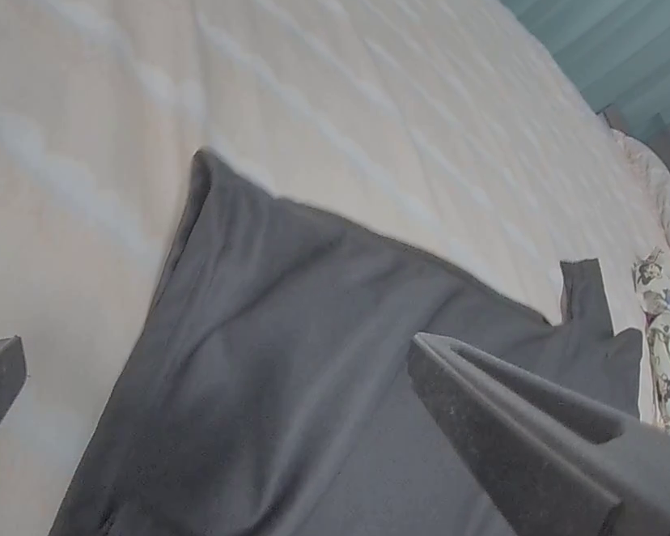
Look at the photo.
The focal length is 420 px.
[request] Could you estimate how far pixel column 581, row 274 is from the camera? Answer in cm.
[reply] That's 45.3 cm.
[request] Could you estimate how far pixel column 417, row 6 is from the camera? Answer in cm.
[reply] That's 50.8 cm.
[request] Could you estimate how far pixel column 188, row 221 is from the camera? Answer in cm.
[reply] That's 16.8 cm.
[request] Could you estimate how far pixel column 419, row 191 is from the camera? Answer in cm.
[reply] That's 32.0 cm.
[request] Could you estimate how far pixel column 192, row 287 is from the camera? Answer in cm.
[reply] That's 15.8 cm.
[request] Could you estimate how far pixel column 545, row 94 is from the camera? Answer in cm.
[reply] That's 80.7 cm.
